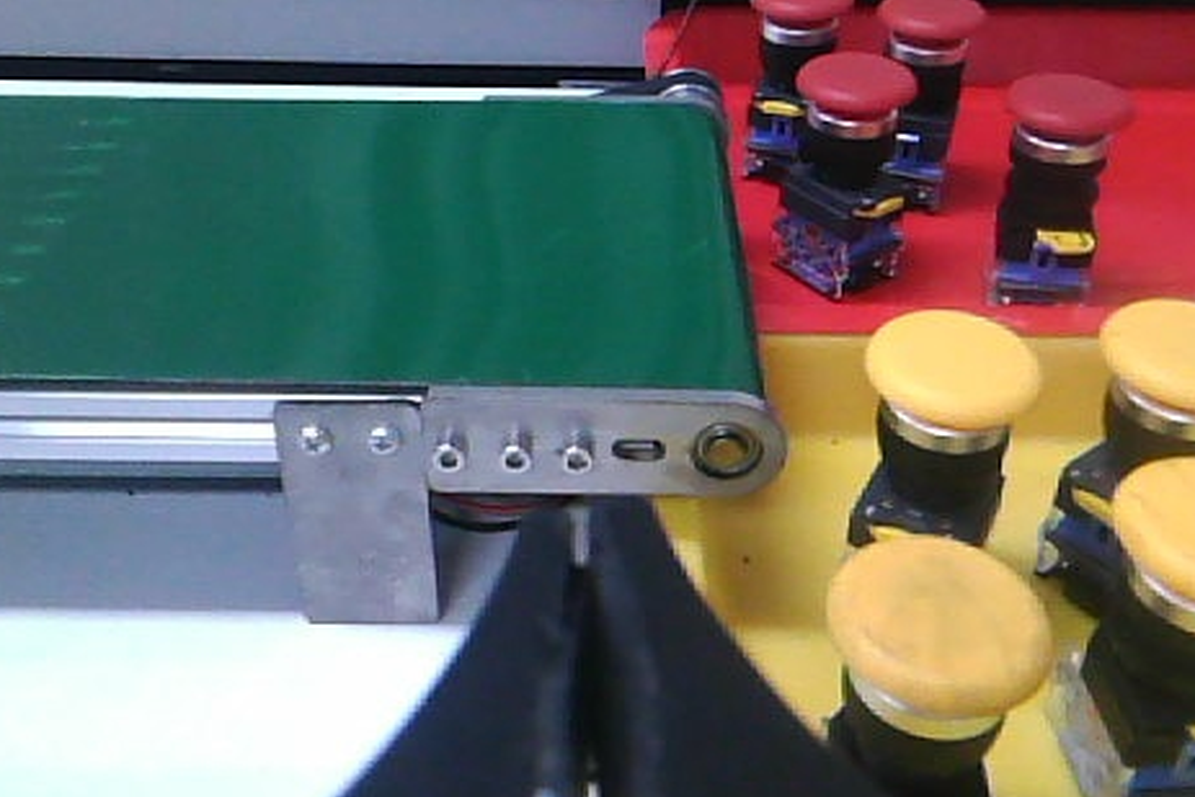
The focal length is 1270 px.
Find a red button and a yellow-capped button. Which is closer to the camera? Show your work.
Red button: pixel (1067, 107), depth ≈ 39.4 cm
Yellow-capped button: pixel (953, 370), depth ≈ 28.1 cm
Comparison: 28.1 < 39.4
Closer: yellow-capped button
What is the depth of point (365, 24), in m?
0.585
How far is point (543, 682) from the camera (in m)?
0.082
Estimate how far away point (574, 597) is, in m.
0.093
